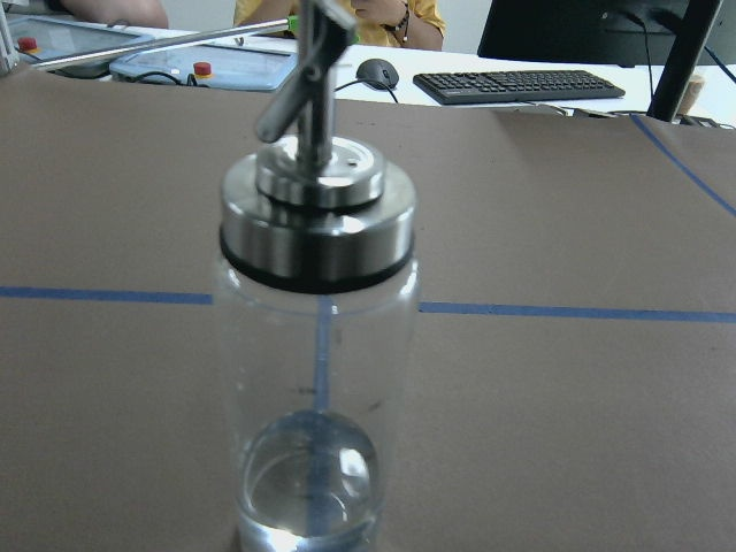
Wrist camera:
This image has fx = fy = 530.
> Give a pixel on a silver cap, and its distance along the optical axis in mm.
(316, 224), 128 mm
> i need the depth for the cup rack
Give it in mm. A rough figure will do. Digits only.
no cup rack in view
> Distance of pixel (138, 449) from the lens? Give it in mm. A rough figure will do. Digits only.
255
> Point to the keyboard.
(518, 85)
